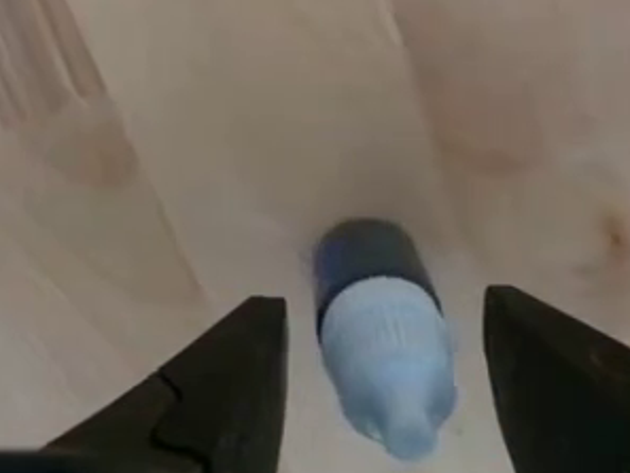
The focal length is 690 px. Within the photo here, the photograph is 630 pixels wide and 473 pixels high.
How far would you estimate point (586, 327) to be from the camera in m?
0.088

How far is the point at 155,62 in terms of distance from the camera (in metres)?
0.109

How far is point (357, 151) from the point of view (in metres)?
0.116

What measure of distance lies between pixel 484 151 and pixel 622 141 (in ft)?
0.080

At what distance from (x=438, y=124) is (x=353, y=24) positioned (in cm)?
2.2

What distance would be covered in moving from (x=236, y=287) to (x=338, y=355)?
1.28 inches

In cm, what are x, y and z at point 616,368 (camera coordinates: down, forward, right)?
(1.4, 7.6, 3.3)

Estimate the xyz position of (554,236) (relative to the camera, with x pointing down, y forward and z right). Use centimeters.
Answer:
(0.0, 12.3, 4.3)

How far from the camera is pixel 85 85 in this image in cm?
11.0

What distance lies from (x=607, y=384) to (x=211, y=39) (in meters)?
0.076

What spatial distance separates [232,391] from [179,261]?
0.056 metres

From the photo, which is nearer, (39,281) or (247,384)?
(247,384)

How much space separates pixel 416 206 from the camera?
120 mm

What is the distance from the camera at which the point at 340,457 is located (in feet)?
0.456

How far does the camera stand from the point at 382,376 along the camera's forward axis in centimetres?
9.2

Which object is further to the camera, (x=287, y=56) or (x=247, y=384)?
(x=287, y=56)

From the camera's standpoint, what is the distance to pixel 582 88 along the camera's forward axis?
113 millimetres

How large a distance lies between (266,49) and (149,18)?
0.063 feet

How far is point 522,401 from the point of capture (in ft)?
0.297

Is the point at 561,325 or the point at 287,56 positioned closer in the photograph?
the point at 561,325

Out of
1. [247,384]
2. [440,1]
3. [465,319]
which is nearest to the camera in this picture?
[247,384]

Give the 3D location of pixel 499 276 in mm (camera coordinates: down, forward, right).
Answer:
(7, 125, 34)

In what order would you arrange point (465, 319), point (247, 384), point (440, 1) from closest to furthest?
1. point (247, 384)
2. point (440, 1)
3. point (465, 319)
